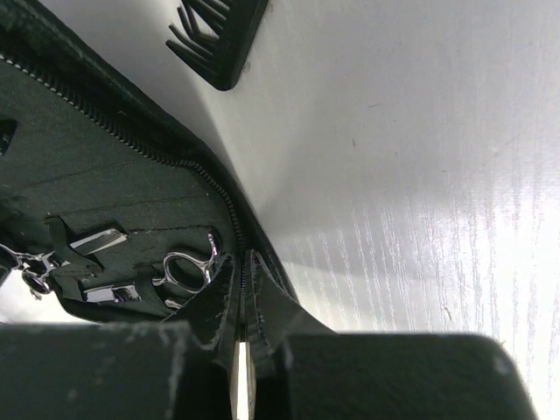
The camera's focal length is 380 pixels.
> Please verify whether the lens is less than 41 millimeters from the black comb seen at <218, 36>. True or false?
false
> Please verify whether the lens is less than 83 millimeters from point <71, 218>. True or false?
false
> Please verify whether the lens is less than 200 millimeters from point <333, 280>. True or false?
true
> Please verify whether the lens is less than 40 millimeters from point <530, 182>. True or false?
false
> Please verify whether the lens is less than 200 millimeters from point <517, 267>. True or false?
true
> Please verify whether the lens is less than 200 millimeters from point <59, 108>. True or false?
true
